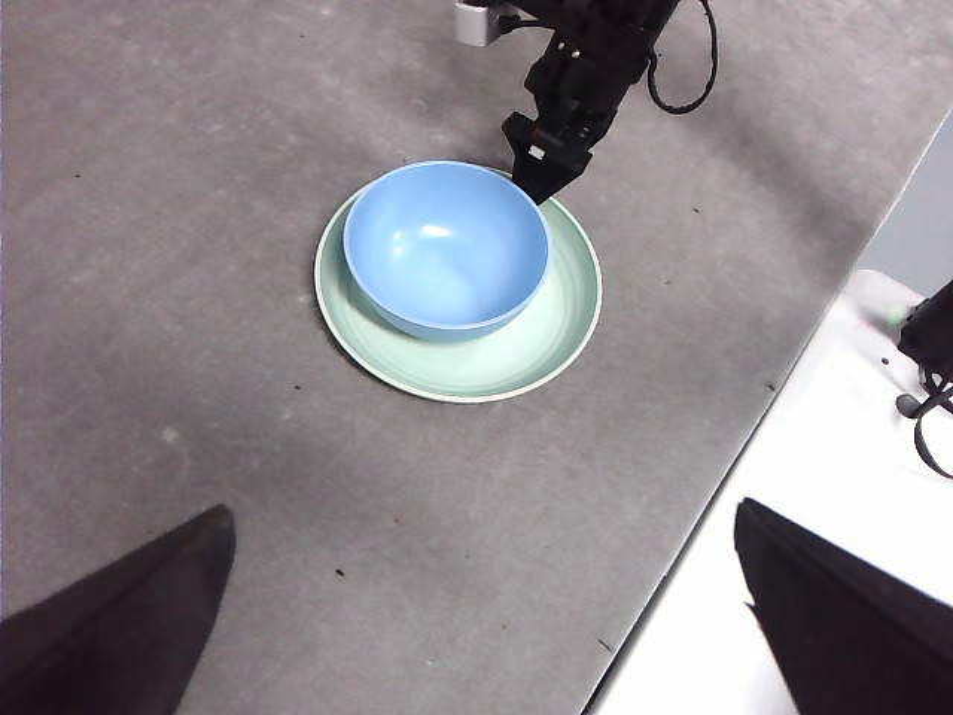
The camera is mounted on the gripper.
(1) How far is the green plate at (498, 365) displaced sideways from the gripper fingers?
Solution: 6 millimetres to the right.
(2) Must the jaws be moved left so they line up with the blue bowl at (448, 246)? Reply YES or NO.
Solution: YES
(3) How far to go forward till I'm level with the green plate at (498, 365)?
Solution: The green plate at (498, 365) is 328 millimetres ahead.
